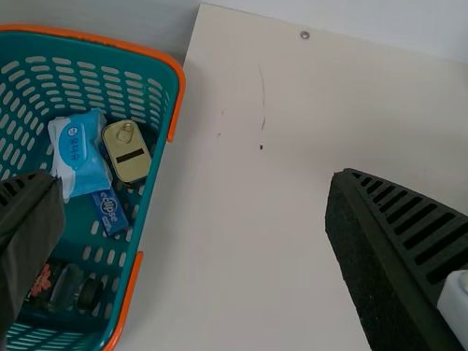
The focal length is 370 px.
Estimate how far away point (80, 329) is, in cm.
48.2
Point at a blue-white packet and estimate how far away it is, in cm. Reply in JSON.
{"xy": [78, 162], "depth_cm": 53.5}
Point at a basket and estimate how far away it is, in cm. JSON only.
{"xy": [18, 77], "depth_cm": 50.9}
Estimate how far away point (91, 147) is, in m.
0.544
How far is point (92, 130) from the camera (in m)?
0.559
